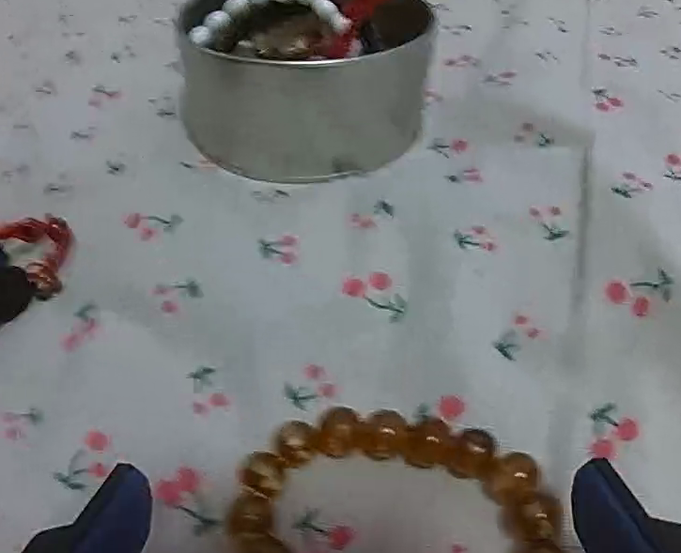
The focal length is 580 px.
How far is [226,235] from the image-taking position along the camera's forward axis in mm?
183

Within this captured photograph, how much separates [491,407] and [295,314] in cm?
6.0

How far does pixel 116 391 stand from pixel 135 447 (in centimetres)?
1.9

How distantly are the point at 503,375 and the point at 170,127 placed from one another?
164mm

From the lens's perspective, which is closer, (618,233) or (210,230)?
(618,233)

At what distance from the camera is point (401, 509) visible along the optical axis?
0.13 meters

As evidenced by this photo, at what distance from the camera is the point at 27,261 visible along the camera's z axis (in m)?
0.19

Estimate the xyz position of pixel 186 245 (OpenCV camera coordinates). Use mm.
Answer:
(-49, -10, 181)

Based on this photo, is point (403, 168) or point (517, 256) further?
point (403, 168)

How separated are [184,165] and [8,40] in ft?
0.69

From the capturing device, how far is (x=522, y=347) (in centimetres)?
15.0

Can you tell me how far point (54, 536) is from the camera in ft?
0.26

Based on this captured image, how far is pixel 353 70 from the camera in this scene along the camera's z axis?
18.1 cm

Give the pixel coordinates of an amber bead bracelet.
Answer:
(402, 522)

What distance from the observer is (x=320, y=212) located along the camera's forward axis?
0.19 meters

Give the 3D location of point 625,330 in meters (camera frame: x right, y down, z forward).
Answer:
(0.078, 0.014, 0.145)

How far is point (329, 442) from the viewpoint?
14.0 cm

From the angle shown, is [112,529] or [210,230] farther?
[210,230]
